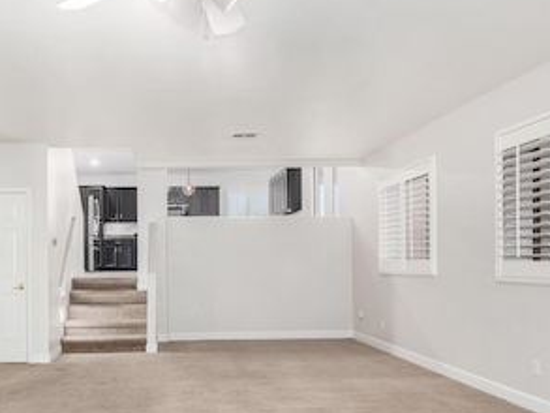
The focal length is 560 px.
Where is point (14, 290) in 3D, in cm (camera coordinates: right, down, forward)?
(-300, 95, 602)

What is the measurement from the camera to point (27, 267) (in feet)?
19.9

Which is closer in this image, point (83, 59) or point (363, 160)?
point (83, 59)

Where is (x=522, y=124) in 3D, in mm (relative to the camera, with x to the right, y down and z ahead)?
(1821, -597, 4753)

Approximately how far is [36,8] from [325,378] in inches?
167

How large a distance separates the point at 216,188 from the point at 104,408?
28.6 feet

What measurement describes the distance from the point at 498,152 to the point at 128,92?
308cm

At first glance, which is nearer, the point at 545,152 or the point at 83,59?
the point at 83,59

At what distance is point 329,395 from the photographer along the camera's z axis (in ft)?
16.2

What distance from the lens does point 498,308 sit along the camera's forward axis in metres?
5.01

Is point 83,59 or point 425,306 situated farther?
point 425,306

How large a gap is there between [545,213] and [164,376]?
3638 millimetres

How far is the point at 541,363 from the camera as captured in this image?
4479 millimetres

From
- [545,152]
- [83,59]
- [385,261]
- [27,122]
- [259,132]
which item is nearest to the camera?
[83,59]

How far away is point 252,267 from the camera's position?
8732mm

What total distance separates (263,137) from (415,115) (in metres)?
1.63

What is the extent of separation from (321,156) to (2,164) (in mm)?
4153

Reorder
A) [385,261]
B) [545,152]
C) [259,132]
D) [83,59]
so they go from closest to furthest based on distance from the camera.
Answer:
1. [83,59]
2. [545,152]
3. [259,132]
4. [385,261]

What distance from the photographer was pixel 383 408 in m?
4.54

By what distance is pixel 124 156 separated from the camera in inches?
391

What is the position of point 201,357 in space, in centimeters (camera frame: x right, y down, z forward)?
(-92, 187, 680)

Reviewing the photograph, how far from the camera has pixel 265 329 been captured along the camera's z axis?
8.64 m

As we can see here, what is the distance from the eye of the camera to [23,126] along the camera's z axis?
5.48 metres
